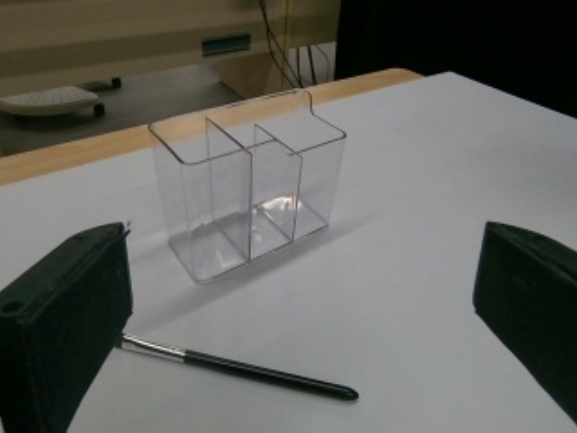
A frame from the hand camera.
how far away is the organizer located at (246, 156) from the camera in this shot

0.236 metres.

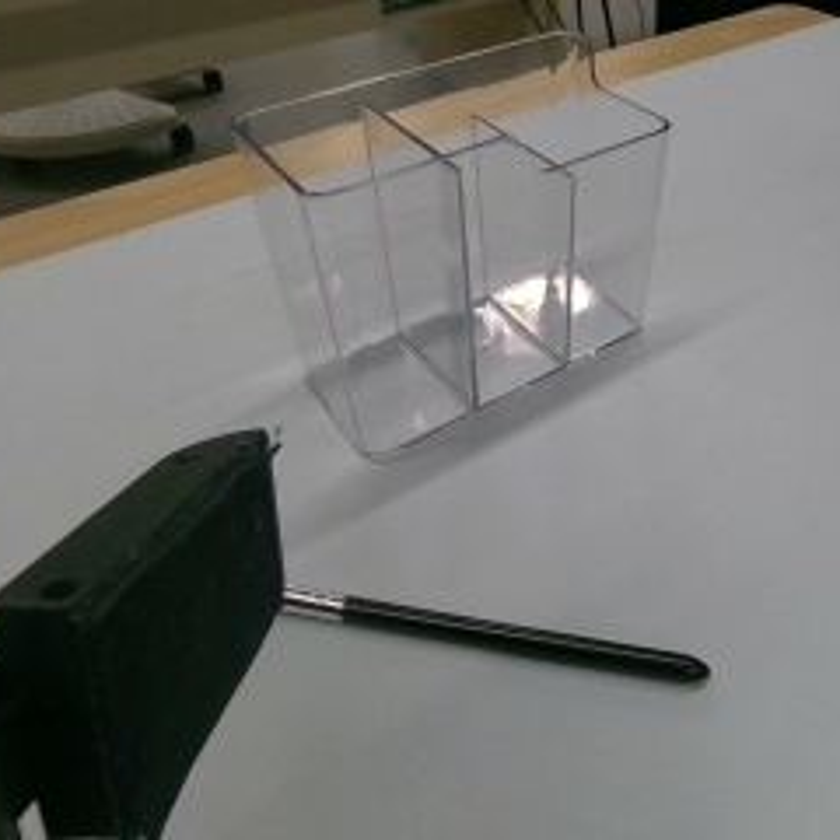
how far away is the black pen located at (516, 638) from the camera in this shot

0.210 metres.

